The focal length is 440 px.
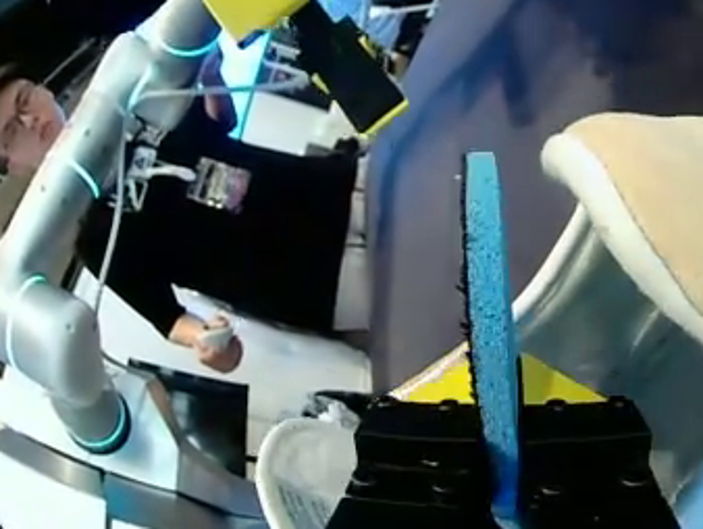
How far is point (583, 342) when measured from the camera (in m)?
0.128

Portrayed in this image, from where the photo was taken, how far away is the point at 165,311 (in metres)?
0.885

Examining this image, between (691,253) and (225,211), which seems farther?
(225,211)

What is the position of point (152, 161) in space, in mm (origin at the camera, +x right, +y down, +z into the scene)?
(-444, -192, 865)

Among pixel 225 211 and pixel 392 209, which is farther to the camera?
pixel 225 211

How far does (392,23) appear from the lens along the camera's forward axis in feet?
9.001

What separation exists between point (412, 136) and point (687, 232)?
611 mm

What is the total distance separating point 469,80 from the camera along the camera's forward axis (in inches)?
17.85

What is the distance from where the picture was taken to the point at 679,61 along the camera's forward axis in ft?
0.513

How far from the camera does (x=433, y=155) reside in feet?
1.701

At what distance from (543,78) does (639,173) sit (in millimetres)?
288

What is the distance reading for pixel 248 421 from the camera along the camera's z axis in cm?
282.6

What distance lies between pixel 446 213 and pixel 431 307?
0.097 m

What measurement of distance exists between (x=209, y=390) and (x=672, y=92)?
2.834 meters

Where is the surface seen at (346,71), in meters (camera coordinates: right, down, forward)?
(-0.005, -0.072, 0.156)

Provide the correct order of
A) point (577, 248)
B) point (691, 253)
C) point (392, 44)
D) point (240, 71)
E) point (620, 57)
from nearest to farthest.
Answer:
point (691, 253)
point (577, 248)
point (620, 57)
point (240, 71)
point (392, 44)

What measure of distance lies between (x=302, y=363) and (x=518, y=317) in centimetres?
327.0

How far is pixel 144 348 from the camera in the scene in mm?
2668

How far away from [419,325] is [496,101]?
0.240 m

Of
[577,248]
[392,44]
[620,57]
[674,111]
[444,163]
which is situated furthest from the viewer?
[392,44]

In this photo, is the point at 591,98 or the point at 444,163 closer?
the point at 591,98

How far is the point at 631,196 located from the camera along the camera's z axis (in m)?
0.054

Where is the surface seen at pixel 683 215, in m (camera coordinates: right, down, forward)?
(0.049, -0.006, 0.051)
